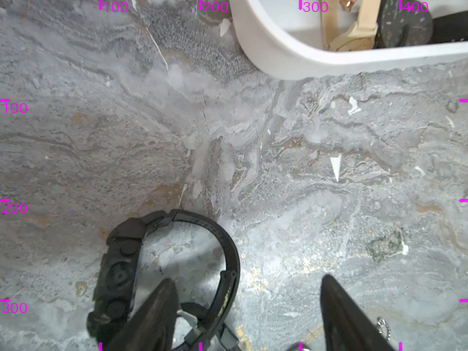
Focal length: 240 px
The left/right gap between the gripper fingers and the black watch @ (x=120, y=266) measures 60 mm left.
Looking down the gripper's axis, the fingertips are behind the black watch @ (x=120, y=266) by 15 mm.
